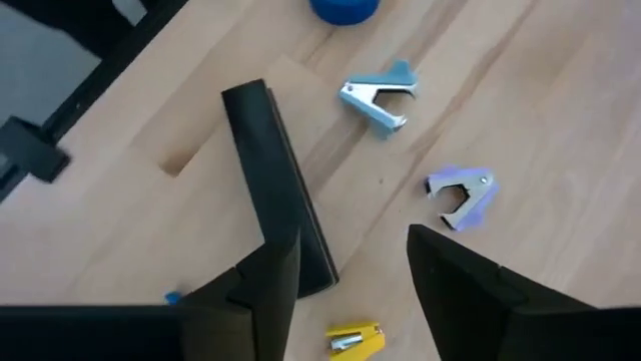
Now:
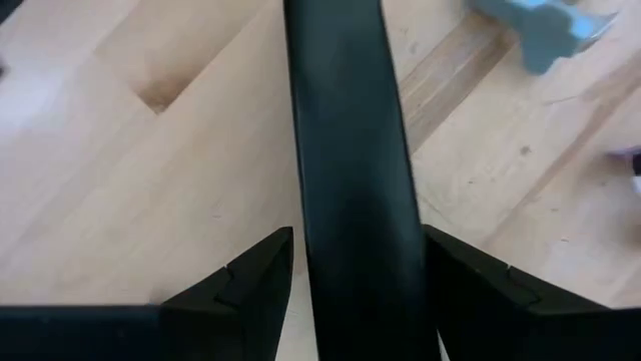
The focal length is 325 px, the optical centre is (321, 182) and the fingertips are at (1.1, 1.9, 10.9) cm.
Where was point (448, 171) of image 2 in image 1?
[342, 196]
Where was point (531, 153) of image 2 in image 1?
[384, 182]
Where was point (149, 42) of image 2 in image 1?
[164, 135]
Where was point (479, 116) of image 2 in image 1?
[356, 164]
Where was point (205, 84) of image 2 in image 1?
[201, 158]
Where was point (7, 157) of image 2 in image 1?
[79, 210]
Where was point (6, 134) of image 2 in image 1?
[78, 194]
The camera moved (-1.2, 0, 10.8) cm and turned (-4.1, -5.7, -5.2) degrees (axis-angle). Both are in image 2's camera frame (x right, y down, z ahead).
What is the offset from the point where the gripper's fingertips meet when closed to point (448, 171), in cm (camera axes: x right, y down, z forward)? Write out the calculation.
Same point in image 1: (342, 196)
Lens distortion: small
Without the rotation = (342, 196) rotated by (4.1, 5.7, 5.2) degrees = (374, 176)
Disparity in x = 374 - 448 = -74 px
Pixels from centre = 374 - 321 = 53 px
Depth = (focal length × move right - pixels from centre × move ahead) / disparity = (325 × (-1.2) - 53 × 10.8) / (-74) = (-390 - 572.4) / (-74) = -962.4 / (-74) = 13.0 cm
Right of the camera = (x - centre x) × depth / focal length = (448 - 321) × 13.0 / 325 = 5.1 cm
Down from the camera = (y - centre y) × depth / focal length = (171 - 182) × 13.0 / 325 = -0.4 cm
From the fingertips = (right, down, depth) - fingertips = (5.1, -0.4, 13.0) - (1.1, 1.9, 10.9) = (4.0, -2.3, 2.1) cm
Would the fingertips close on that exact spot? no
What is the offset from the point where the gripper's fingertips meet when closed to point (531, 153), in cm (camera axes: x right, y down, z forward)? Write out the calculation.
Same point in image 1: (384, 182)
Lens distortion: small
Without the rotation = (384, 182) rotated by (4.1, 5.7, 5.2) degrees = (419, 166)
Disparity in x = 419 - 531 = -112 px
Pixels from centre = 419 - 321 = 98 px
Depth = (focal length × move right - pixels from centre × move ahead) / disparity = (325 × (-1.2) - 98 × 10.8) / (-112) = (-390 - 1058.4) / (-112) = -1448.4 / (-112) = 12.9 cm
Right of the camera = (x - centre x) × depth / focal length = (531 - 321) × 12.9 / 325 = 8.3 cm
Down from the camera = (y - centre y) × depth / focal length = (153 - 182) × 12.9 / 325 = -1.2 cm
From the fingertips = (right, down, depth) - fingertips = (8.3, -1.2, 12.9) - (1.1, 1.9, 10.9) = (7.2, -3.1, 2.0) cm
Would the fingertips close on that exact spot? no
